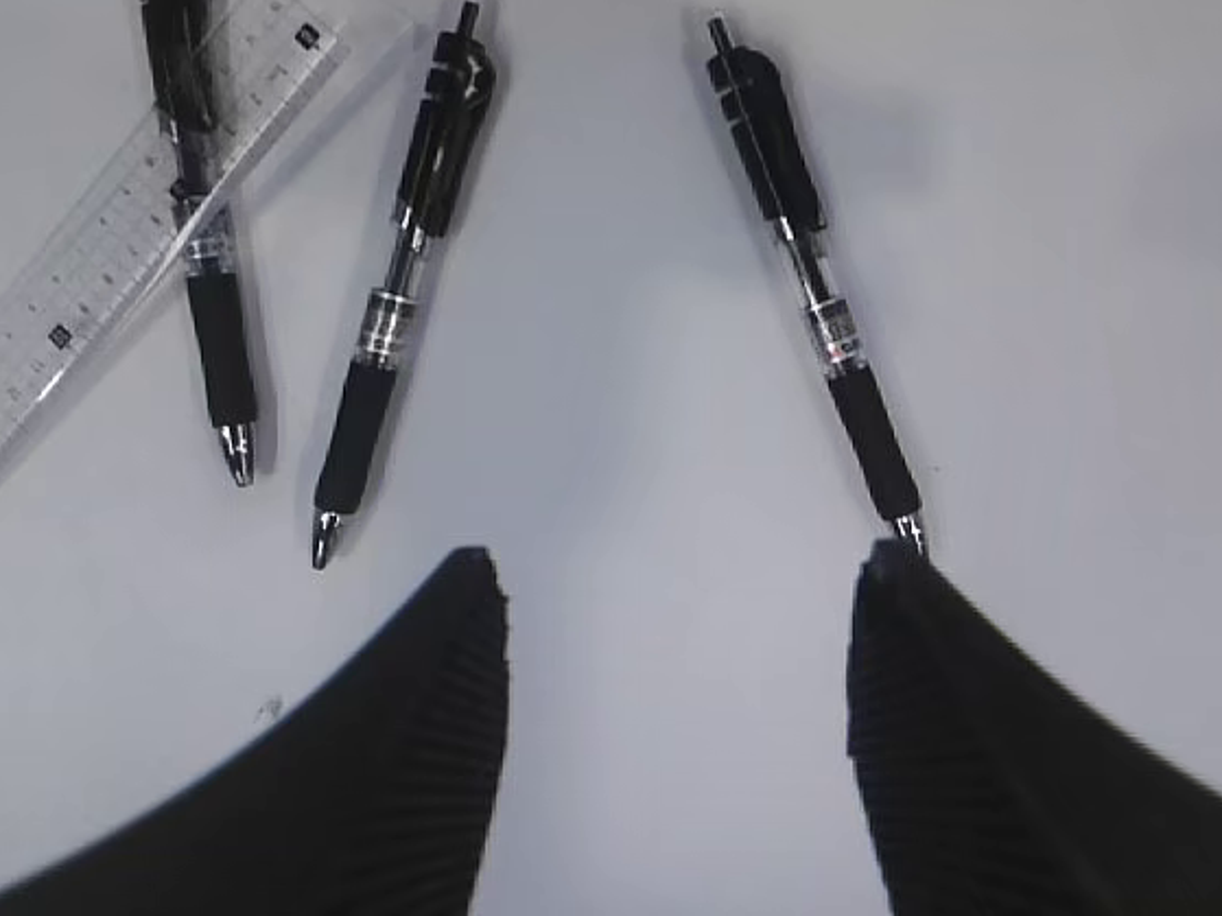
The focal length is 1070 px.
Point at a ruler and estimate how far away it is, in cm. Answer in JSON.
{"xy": [274, 51], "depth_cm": 26.3}
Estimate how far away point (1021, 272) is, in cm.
27.2
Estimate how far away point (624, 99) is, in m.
0.272
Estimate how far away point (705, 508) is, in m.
0.278
